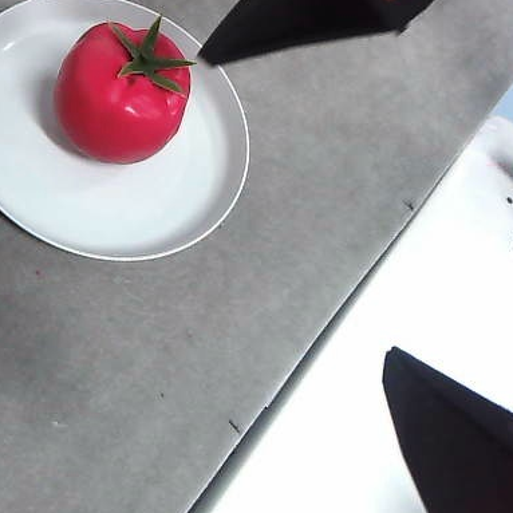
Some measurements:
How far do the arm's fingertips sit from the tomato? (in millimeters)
228mm

